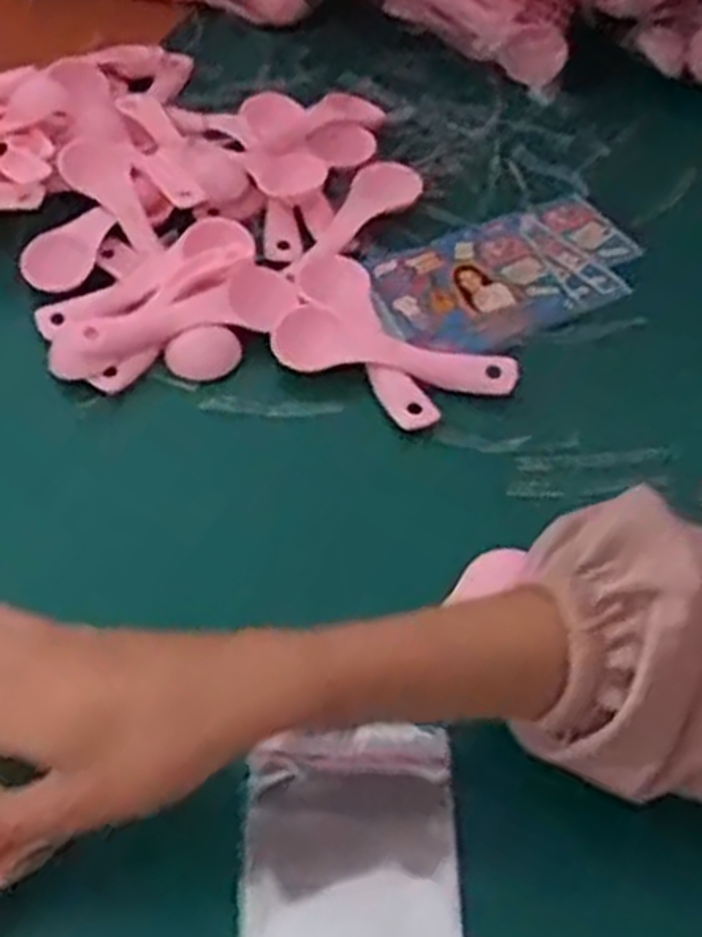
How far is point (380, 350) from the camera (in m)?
0.519
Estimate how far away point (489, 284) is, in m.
0.563
